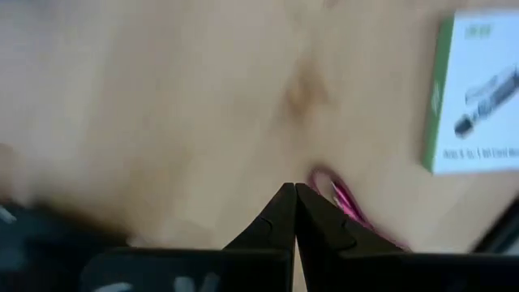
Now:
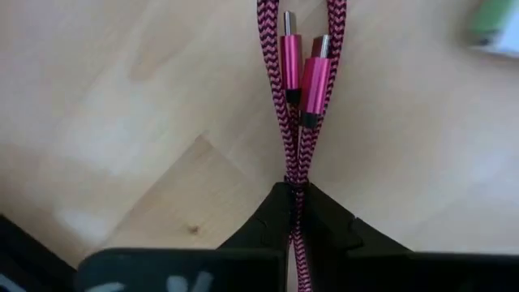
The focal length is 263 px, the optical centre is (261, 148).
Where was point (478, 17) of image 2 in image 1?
[424, 155]
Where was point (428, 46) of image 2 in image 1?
[409, 169]
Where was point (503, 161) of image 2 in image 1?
[455, 198]
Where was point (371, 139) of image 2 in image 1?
[398, 208]
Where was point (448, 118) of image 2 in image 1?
[426, 190]
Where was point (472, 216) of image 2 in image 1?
[452, 223]
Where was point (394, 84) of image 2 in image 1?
[400, 186]
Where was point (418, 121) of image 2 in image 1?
[415, 195]
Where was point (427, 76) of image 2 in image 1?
[413, 179]
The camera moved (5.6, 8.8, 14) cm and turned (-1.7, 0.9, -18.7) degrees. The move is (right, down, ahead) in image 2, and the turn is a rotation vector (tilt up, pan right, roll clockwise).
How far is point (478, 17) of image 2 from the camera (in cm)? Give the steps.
In image 1: (424, 155)
Lens distortion: small
Corrected for the turn = (424, 155) rotated by (1.7, -0.9, 18.7) degrees = (408, 198)
Disparity in y = 198 - 17 = 181 px
Pixels from centre = 198 - 148 = 50 px
Depth = (focal length * move down - pixels from centre * move ahead) / disparity = (263 * 8.8 - 50 * 14) / 181 = (2314.4 - 700) / 181 = 1614.4 / 181 = 8.9 cm
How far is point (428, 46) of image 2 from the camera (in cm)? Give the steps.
In image 1: (409, 169)
Lens distortion: small
Corrected for the turn = (409, 169) rotated by (1.7, -0.9, 18.7) degrees = (390, 206)
Disparity in y = 206 - 46 = 160 px
Pixels from centre = 206 - 148 = 58 px
Depth = (focal length * move down - pixels from centre * move ahead) / disparity = (263 * 8.8 - 58 * 14) / 160 = (2314.4 - 812) / 160 = 1502.4 / 160 = 9.4 cm
